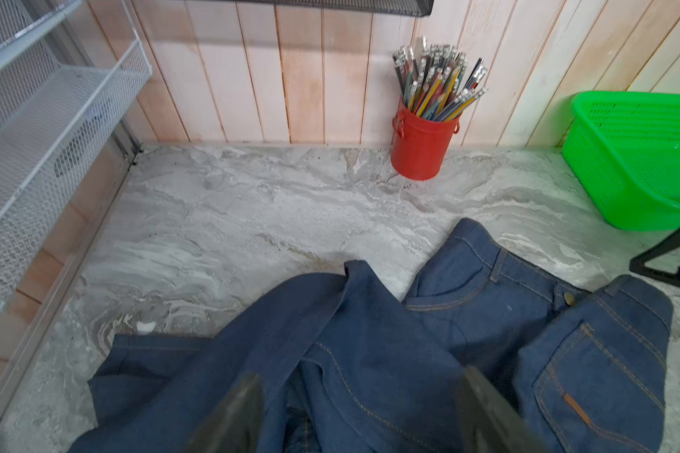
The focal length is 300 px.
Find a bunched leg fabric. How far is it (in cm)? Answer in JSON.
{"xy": [402, 355], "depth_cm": 31.8}
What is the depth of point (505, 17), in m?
0.450
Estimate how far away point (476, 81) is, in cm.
42.8
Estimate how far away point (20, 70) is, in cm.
34.8
